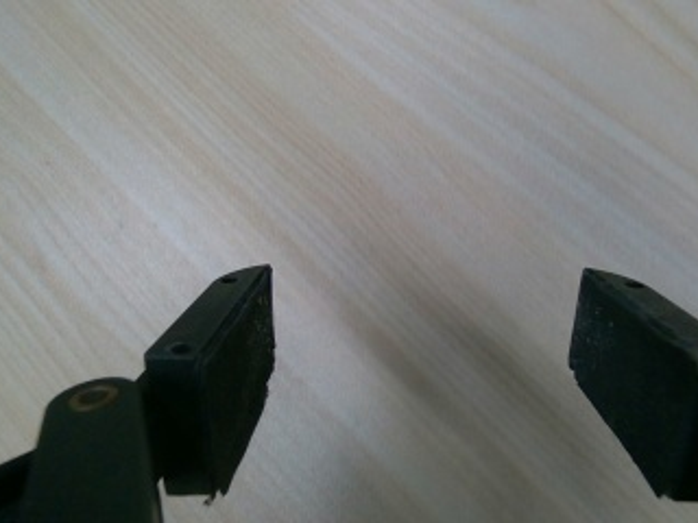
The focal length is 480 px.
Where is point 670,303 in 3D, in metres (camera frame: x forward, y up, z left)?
(0.077, -0.007, -0.055)

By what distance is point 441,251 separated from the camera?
13.8cm

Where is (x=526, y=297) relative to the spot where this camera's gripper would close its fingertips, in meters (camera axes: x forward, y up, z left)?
(0.022, -0.004, -0.036)

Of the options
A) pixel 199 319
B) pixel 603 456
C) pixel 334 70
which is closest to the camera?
pixel 199 319

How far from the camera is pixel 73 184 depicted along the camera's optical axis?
0.529ft

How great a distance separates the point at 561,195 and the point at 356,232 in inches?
2.39

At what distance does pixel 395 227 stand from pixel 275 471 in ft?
0.27

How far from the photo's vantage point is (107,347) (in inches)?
6.08

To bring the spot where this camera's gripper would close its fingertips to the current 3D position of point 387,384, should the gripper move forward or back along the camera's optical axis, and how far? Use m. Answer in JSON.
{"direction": "forward", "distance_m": 0.027}

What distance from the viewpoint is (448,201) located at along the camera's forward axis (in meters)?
0.14

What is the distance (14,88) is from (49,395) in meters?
0.10

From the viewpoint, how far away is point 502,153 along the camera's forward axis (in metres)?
0.14

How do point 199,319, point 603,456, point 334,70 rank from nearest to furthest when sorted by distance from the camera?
point 199,319
point 603,456
point 334,70

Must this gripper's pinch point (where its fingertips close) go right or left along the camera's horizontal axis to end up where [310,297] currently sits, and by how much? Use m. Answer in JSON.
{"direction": "left", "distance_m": 0.027}

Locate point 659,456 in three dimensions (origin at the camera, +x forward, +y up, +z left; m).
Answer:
(0.071, -0.031, -0.049)

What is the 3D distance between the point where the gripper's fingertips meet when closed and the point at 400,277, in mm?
28

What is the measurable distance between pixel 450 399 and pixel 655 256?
7.1 centimetres

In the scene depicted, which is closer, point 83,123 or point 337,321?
point 337,321

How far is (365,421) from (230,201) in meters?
0.08

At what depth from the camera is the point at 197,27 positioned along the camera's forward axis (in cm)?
15.8

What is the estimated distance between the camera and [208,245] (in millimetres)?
151

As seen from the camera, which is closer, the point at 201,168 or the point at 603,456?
the point at 603,456

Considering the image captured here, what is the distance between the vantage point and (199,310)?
0.266 feet

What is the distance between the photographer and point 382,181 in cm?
14.3

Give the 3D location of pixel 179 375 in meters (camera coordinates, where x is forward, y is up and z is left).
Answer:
(0.067, -0.016, 0.023)

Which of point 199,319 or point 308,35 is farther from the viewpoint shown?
point 308,35
